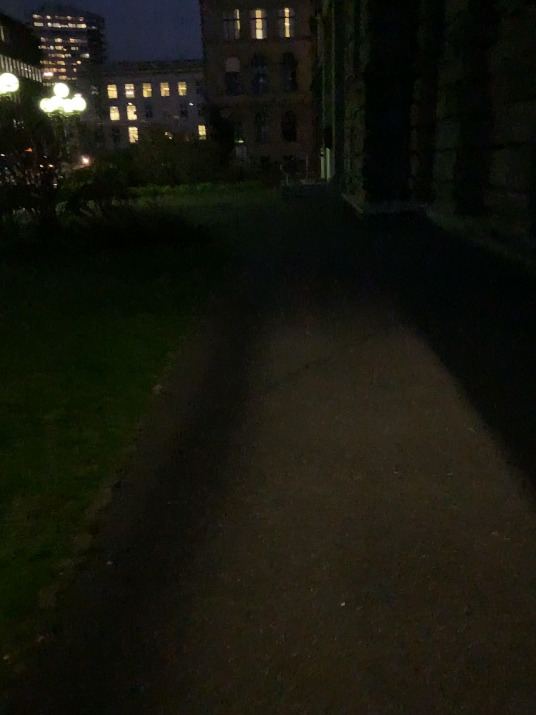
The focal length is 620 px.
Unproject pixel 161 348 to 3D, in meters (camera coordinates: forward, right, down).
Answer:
(4.63, -0.80, -0.06)

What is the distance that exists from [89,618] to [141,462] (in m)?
1.04

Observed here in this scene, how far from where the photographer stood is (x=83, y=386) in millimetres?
3902

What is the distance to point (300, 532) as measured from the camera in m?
2.38

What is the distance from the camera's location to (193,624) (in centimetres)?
195

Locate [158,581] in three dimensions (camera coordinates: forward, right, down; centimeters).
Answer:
(215, -38, 78)

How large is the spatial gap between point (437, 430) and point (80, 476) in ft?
5.78

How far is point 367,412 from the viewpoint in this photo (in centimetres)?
338

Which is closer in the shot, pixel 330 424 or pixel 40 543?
pixel 40 543

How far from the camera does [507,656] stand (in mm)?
1778

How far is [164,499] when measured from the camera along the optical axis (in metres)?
2.65

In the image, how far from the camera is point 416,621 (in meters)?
1.91

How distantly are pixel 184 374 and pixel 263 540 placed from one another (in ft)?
6.29

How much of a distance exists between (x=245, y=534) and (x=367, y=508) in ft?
1.67

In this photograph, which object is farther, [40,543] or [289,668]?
[40,543]

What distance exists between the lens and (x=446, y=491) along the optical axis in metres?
2.60

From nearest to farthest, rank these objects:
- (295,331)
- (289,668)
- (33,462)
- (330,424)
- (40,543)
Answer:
(289,668)
(40,543)
(33,462)
(330,424)
(295,331)

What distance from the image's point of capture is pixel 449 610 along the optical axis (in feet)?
6.41

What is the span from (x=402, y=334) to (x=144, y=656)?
3388mm

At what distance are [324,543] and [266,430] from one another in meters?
1.01

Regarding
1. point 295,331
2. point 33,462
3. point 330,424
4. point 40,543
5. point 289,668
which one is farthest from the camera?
point 295,331

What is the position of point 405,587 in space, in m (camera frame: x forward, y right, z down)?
(2.06, 0.46, 0.76)
